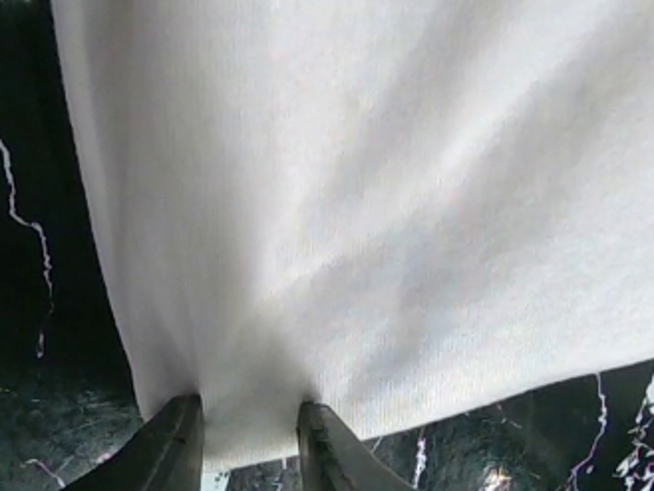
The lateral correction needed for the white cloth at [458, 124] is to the right.
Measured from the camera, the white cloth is 12.7 centimetres away.
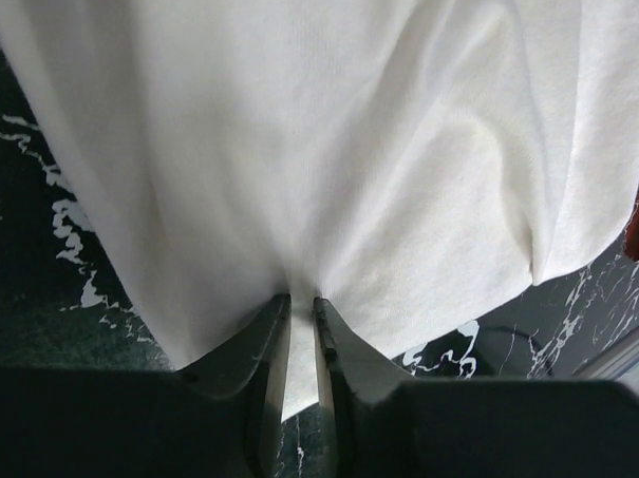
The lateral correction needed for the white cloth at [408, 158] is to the right.
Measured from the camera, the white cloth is 14.7 centimetres away.
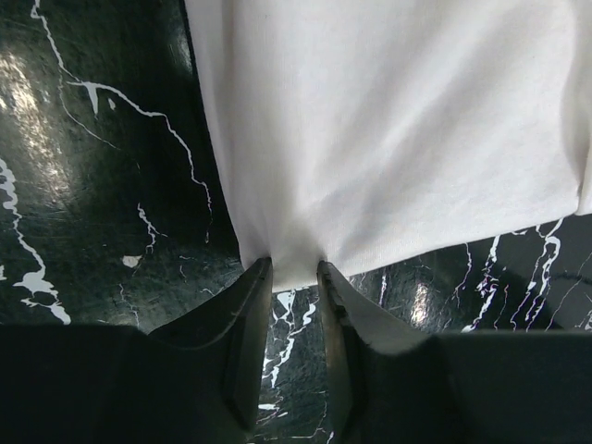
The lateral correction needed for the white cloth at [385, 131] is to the right.
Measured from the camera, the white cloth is 13.2 centimetres away.
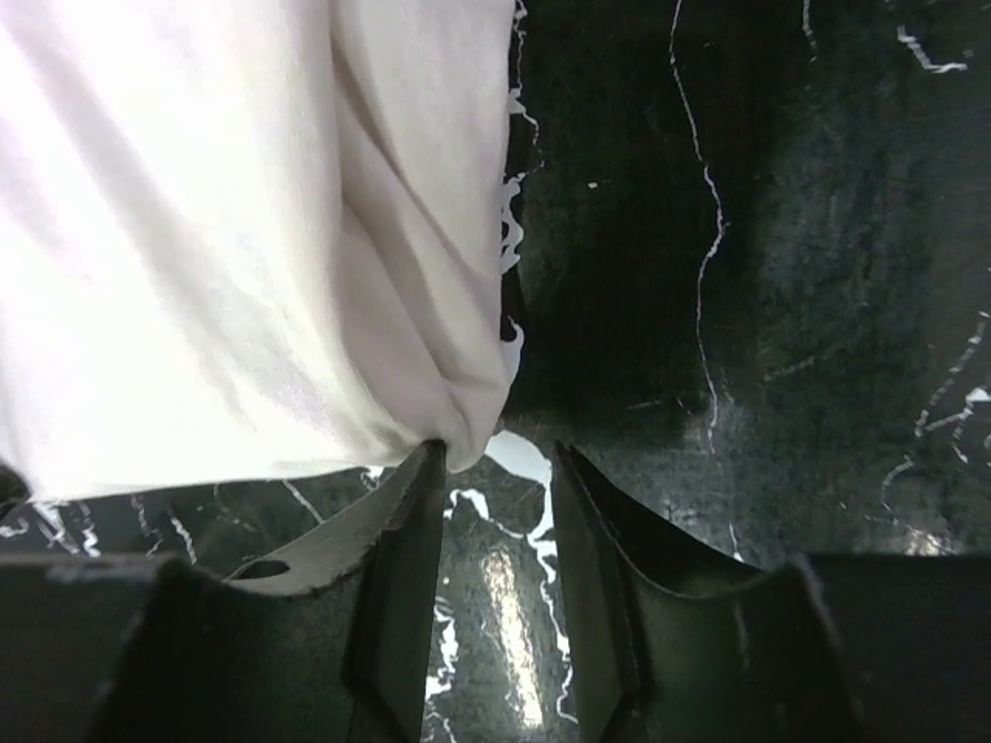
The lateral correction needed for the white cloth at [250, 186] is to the left.
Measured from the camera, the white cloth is 12.9 centimetres away.
